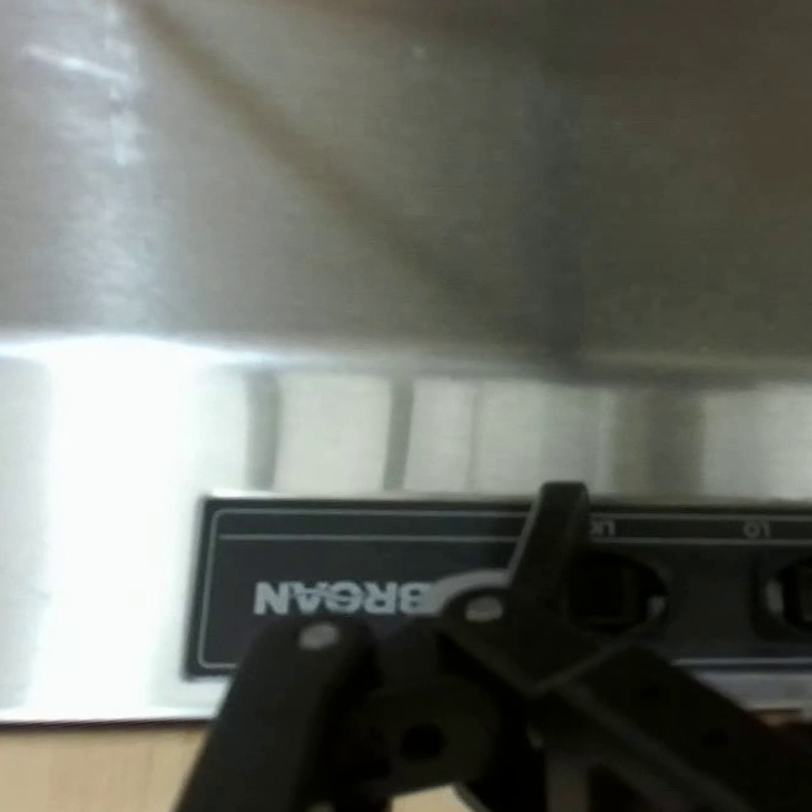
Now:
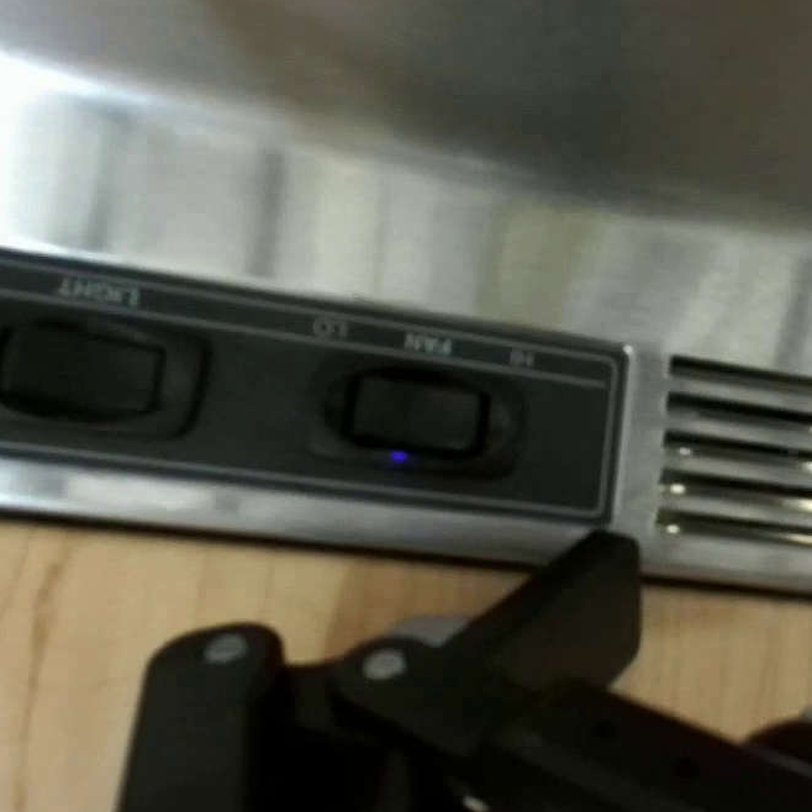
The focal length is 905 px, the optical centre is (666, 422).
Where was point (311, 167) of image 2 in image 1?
[720, 395]
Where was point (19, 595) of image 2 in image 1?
hidden
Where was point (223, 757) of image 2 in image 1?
on the gripper
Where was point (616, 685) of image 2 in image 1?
on the gripper
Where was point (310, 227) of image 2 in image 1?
[727, 448]
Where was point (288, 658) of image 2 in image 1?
on the gripper
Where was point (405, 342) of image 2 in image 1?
out of view
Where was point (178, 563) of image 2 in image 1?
hidden
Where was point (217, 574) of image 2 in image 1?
hidden
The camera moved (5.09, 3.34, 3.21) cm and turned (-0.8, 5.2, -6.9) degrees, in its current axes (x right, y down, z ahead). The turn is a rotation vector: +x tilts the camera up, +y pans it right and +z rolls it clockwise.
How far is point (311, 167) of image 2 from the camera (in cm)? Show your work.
Match in image 1: (720, 395)
Lens distortion: small
Corrected for the turn = (720, 395) rotated by (0.8, -5.2, 6.9) degrees = (642, 384)
Disparity in x = 642 − 311 = 331 px
Pixels from centre = 642 − 666 = -24 px
Depth = (focal length × move right − pixels from centre × move ahead) ÷ disparity = (905 × 5.09 − (-24) × 3.21) ÷ 331 = (4606.45 − (-77.04)) ÷ 331 = 4683.49 ÷ 331 = 14.1 cm
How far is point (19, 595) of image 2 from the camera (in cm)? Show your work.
Match in image 1: hidden, so can't triangulate
Estimated depth ≈ 12.5 cm
